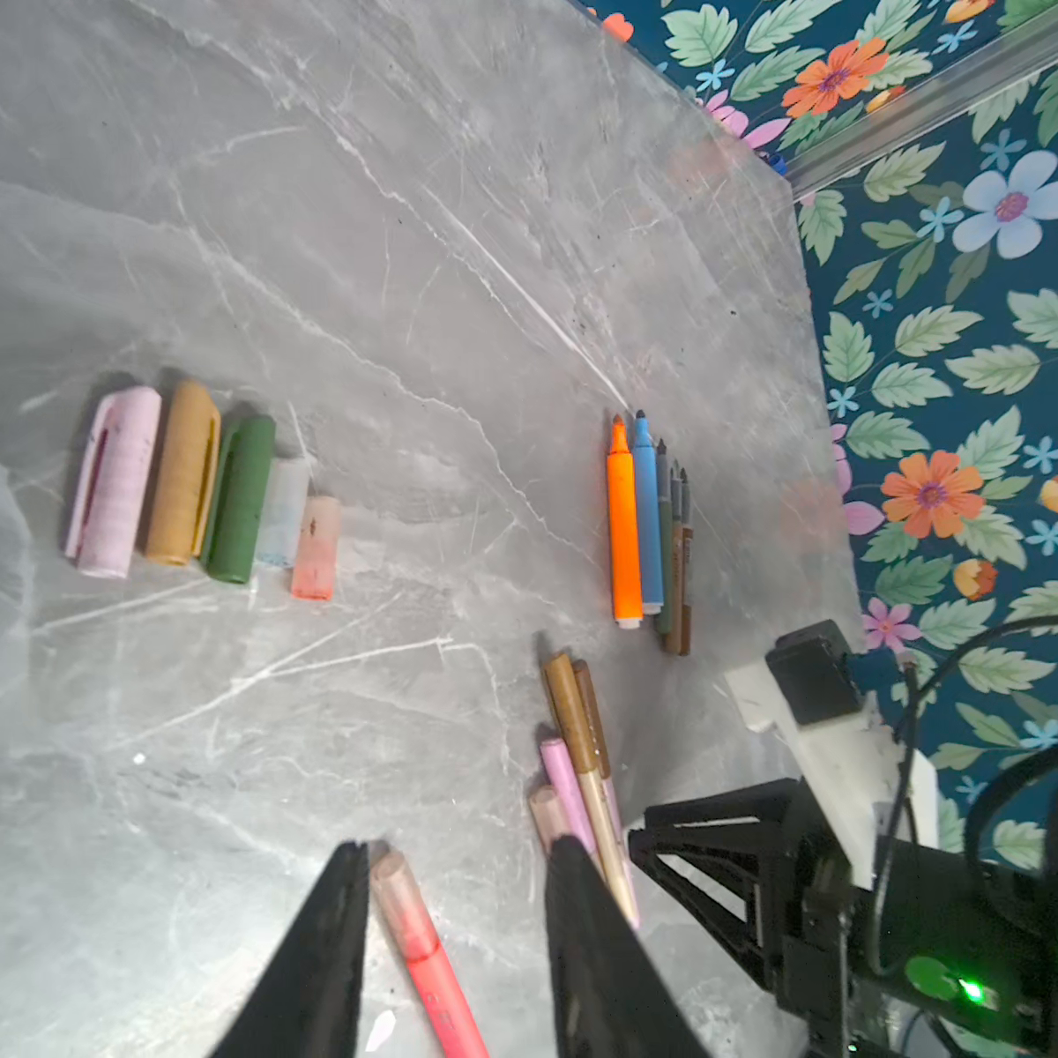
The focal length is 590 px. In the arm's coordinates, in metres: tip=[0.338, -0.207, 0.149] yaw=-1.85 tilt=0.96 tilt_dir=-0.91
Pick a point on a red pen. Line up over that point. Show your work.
Red pen: at (429, 986)
Spot straight below the gripper: (190, 789)
Error right in the picture ≈ 0.094 m
Error up in the picture ≈ -0.075 m
Picture right, in the arm's axes = (cos(yaw), sin(yaw)) = (cos(-1.85), sin(-1.85)) = (-0.276, -0.961)
Picture up, in the arm's axes = (-sin(yaw), cos(yaw)) = (0.961, -0.276)
Move = error right · picture right + error up · picture up = 0.094 · (-0.276, -0.961) + (-0.075) · (0.961, -0.276) = (-0.098, -0.070) m
Goal = tip + move = (0.338, -0.207) + (-0.098, -0.070) = (0.240, -0.277) m
Length of the move = √((-0.098)² + (-0.070)²) = 0.120 m
Lined up to begin with (within 0.02 m)? 0.120 ≥ 0.02, so no
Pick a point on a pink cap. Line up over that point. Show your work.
Pink cap: at (112, 482)
Spot straight below the gripper: (190, 789)
Error right in the picture ≈ -0.036 m
Error up in the picture ≈ 0.086 m
Picture right, in the arm's axes = (cos(yaw), sin(yaw)) = (cos(-1.85), sin(-1.85)) = (-0.276, -0.961)
Picture up, in the arm's axes = (-sin(yaw), cos(yaw)) = (0.961, -0.276)
Move = error right · picture right + error up · picture up = -0.036 · (-0.276, -0.961) + 0.086 · (0.961, -0.276) = (0.093, 0.011) m
Goal = tip + move = (0.338, -0.207) + (0.093, 0.011) = (0.431, -0.196) m
Length of the move = √(0.093² + 0.011²) = 0.094 m
Lined up to begin with (within 0.02 m)? 0.094 ≥ 0.02, so no
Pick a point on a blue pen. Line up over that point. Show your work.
Blue pen: at (641, 424)
Spot straight below the gripper: (190, 789)
Error right in the picture ≈ 0.253 m
Error up in the picture ≈ 0.188 m
Picture right, in the arm's axes = (cos(yaw), sin(yaw)) = (cos(-1.85), sin(-1.85)) = (-0.276, -0.961)
Picture up, in the arm's axes = (-sin(yaw), cos(yaw)) = (0.961, -0.276)
Move = error right · picture right + error up · picture up = 0.253 · (-0.276, -0.961) + 0.188 · (0.961, -0.276) = (0.111, -0.295) m
Goal = tip + move = (0.338, -0.207) + (0.111, -0.295) = (0.449, -0.502) m
Length of the move = √(0.111² + (-0.295)²) = 0.315 m
Lined up to begin with (within 0.02 m)? 0.315 ≥ 0.02, so no
